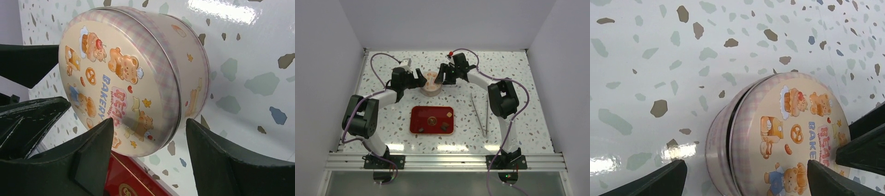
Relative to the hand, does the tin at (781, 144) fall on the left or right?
right
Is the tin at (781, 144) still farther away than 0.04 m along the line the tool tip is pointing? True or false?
false
